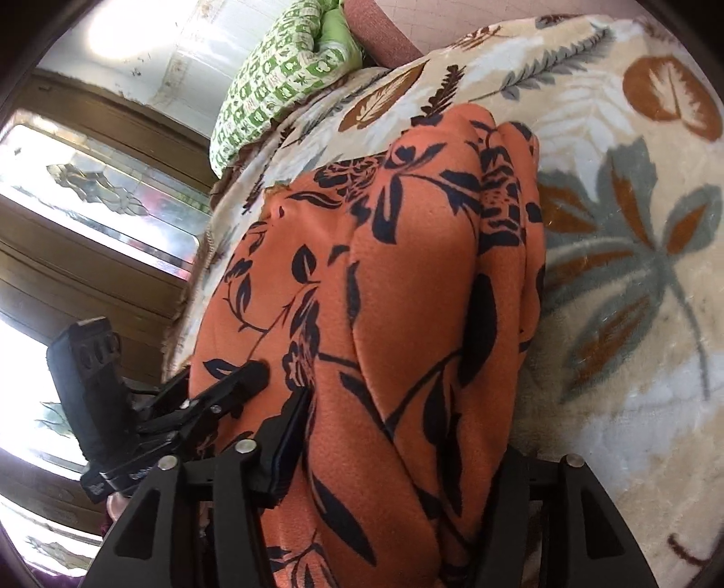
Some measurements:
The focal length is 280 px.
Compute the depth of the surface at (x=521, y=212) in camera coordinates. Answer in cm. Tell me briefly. 8.2 cm from the camera.
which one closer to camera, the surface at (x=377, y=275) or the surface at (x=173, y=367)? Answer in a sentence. That would be the surface at (x=377, y=275).
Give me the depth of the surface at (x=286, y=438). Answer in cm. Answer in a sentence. I'd estimate 8.4 cm.
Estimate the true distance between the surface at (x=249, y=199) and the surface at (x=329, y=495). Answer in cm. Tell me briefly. Approximately 53.7 cm.
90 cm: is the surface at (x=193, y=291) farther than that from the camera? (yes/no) No.
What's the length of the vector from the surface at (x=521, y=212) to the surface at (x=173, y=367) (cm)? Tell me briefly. Looks like 57.7 cm.
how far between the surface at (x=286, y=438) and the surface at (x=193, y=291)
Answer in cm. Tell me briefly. Around 56.3 cm, point to point.
